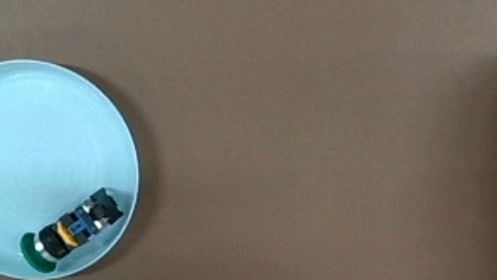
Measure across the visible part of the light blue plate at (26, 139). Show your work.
True size: about 18.3 cm
Edge pixels: (30, 61), (30, 279)
Size in the image = 279 - 61 = 218 px
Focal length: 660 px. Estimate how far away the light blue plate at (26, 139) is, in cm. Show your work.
Depth = focal length * true size / size in the image = 660 * 18.3 / 218 = 55.4 cm
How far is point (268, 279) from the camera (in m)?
0.564
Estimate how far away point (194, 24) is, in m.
0.539
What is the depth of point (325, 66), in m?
0.540
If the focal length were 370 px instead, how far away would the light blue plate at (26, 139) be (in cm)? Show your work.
Depth = focal length * true size / size in the image = 370 * 18.3 / 218 = 31.1 cm
